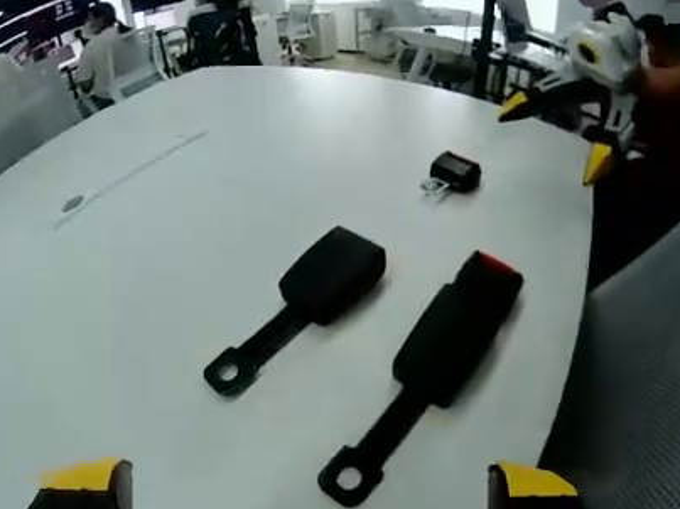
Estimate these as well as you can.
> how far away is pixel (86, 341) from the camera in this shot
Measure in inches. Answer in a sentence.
From where the picture was taken, pixel (86, 341) is about 9.5in away.
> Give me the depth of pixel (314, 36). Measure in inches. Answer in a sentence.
The range from the camera to pixel (314, 36) is 144.9in.
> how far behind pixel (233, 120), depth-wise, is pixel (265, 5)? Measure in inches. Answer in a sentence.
Along the depth axis, pixel (265, 5) lies beyond pixel (233, 120) by 127.7in.
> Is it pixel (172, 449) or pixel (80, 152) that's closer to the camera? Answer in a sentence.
Between pixel (172, 449) and pixel (80, 152), the one closer to the camera is pixel (172, 449).
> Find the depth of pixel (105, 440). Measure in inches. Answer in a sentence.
The camera's distance to pixel (105, 440) comes out to 7.1in.
